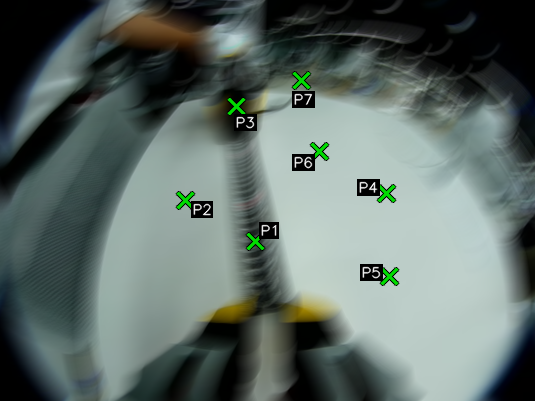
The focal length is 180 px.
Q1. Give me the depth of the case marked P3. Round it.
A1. 24 centimeters

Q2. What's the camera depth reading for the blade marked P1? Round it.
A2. 15 centimeters

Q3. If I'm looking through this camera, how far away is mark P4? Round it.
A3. 21 centimeters

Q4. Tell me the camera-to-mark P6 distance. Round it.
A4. 26 centimeters

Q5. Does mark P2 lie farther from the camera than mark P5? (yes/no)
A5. yes

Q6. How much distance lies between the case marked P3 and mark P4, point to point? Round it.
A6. 26 centimeters

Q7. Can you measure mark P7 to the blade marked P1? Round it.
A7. 450 centimeters

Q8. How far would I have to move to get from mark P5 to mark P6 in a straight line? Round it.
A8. 20 centimeters

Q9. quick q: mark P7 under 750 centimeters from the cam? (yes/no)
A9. yes

